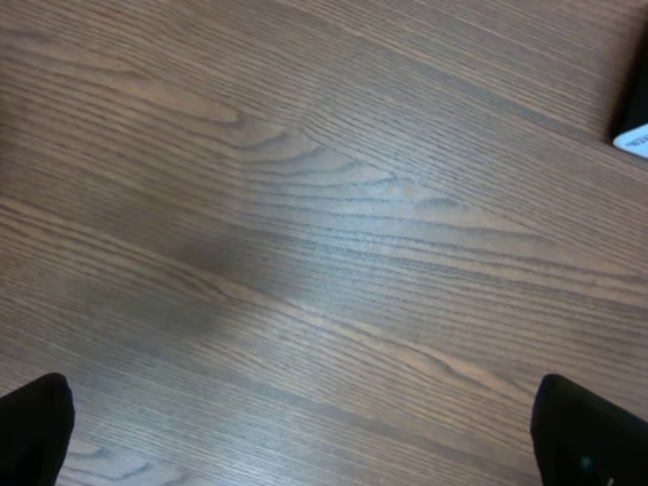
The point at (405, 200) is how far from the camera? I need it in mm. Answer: 354mm
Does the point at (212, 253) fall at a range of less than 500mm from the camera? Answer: yes
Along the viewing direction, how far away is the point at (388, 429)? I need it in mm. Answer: 366mm
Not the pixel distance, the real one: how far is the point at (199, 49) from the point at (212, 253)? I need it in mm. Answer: 154mm
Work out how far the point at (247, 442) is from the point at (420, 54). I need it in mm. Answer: 338mm
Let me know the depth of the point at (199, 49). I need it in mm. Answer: 323mm
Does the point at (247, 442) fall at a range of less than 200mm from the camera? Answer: no
